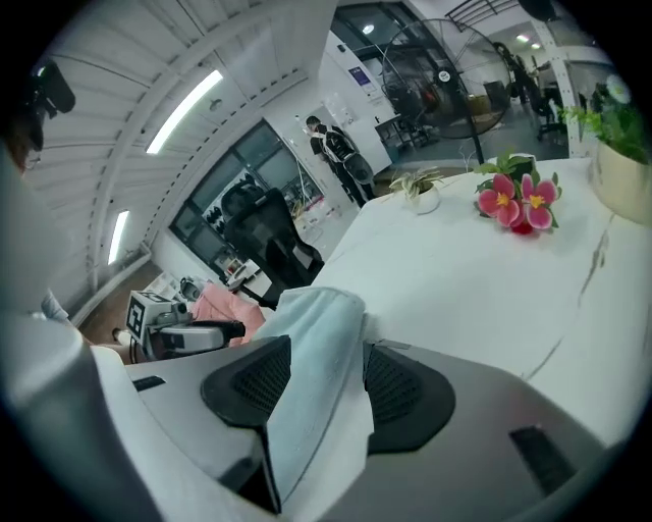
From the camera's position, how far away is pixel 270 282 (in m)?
2.636

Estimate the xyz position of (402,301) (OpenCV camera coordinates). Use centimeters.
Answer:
(8.9, 4.3, 16.8)

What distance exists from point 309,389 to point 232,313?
1.201m

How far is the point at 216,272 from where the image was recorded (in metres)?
3.725

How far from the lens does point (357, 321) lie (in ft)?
0.541

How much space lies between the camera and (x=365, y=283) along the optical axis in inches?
8.87

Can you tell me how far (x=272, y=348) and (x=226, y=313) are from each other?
1316 mm

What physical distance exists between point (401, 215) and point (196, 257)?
4758 millimetres

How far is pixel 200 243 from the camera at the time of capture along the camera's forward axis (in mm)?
3332

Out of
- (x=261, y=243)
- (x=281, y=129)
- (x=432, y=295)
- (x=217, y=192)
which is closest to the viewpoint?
(x=432, y=295)

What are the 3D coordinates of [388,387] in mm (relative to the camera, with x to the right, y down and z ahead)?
(31, 62, 62)

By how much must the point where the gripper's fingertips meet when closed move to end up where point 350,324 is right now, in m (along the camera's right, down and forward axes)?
(0.033, 0.013, 0.056)

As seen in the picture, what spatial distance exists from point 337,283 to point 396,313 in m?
0.120

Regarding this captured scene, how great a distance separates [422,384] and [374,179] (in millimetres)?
3210

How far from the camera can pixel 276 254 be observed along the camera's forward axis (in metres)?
0.908

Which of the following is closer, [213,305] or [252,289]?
[213,305]

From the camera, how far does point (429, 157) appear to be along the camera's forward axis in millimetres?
1667

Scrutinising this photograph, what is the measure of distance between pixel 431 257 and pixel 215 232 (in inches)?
170.64

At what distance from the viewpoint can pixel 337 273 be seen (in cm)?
28.5

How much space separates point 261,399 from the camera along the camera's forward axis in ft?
0.198

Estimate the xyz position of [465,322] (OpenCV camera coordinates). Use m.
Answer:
(0.127, 0.054, 0.109)

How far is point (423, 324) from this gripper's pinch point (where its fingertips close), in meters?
0.108

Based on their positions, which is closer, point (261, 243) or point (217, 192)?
point (261, 243)

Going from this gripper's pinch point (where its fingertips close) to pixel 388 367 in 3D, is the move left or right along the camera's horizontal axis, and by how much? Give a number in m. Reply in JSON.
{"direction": "right", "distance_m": 0.037}

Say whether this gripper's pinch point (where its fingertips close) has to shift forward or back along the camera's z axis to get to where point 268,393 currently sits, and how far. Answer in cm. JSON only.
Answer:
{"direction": "back", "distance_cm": 4.0}

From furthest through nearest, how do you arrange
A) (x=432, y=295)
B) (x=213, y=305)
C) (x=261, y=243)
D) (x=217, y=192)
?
(x=217, y=192) > (x=213, y=305) > (x=261, y=243) > (x=432, y=295)

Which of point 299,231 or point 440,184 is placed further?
point 299,231
